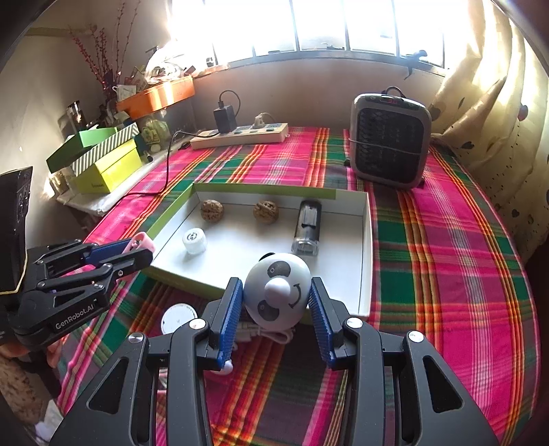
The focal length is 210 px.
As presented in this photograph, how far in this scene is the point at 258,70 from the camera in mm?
496

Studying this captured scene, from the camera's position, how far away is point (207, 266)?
0.721 feet

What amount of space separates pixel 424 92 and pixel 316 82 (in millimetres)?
304

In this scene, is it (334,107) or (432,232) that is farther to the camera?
(334,107)

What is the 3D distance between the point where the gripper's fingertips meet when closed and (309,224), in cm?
9.9

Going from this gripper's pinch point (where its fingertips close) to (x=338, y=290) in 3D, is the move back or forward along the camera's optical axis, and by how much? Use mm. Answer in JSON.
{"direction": "forward", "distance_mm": 49}

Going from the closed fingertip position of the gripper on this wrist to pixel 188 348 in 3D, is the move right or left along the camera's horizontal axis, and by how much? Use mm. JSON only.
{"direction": "left", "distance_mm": 31}

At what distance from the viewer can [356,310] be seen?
16.1 centimetres

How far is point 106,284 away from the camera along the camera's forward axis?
0.110 metres

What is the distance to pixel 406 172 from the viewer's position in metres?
0.244

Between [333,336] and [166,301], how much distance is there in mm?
186

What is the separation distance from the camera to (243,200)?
0.282m

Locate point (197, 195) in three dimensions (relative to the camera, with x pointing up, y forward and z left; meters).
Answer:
(0.053, 0.301, 0.113)

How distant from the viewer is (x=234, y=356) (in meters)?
0.149

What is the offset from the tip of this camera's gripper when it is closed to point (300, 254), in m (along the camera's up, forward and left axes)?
(0.012, 0.082, -0.027)

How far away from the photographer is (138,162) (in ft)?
1.658

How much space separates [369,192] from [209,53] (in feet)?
2.238

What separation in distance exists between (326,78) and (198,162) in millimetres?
408

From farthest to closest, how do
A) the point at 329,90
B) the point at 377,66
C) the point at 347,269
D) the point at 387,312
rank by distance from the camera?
the point at 329,90 → the point at 377,66 → the point at 347,269 → the point at 387,312

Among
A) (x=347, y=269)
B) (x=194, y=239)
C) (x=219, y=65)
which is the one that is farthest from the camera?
(x=219, y=65)

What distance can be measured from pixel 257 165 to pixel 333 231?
0.671 feet

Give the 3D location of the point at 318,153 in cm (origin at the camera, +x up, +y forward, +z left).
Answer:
(14.8, 38.5, -8.8)

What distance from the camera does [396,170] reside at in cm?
25.1

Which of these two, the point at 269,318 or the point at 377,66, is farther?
the point at 377,66

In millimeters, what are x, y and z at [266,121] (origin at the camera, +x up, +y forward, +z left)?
(299, 530, 17)

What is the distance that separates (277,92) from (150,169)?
423 mm

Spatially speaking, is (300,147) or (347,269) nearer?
(347,269)
